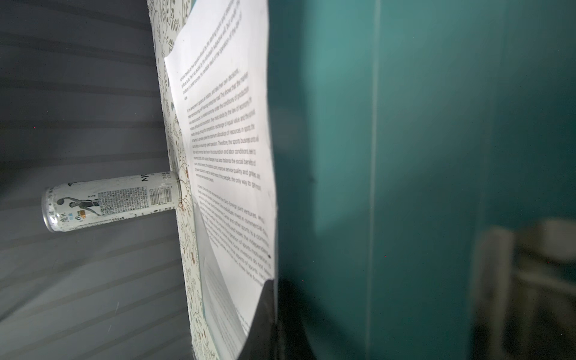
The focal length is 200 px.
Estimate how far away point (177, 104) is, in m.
0.230
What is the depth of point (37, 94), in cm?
31.6
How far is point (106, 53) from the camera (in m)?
0.359
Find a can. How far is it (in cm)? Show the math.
Location: (79, 205)
Edge pixels: (107, 179), (115, 221)
Apparent size = sqrt((115 - 107)^2 + (221 - 179)^2) = 43 px
Physical size: about 5.4 cm
Distance from the camera = focal length * physical size / apparent size = 200 * 5.4 / 43 = 25.1 cm
